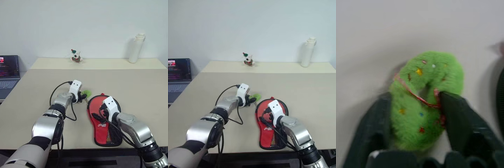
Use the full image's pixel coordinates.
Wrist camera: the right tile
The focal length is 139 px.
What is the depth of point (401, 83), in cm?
10.5
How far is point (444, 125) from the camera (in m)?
0.093
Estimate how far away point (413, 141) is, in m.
0.087
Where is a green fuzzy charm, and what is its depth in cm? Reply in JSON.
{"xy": [433, 70], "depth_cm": 10.9}
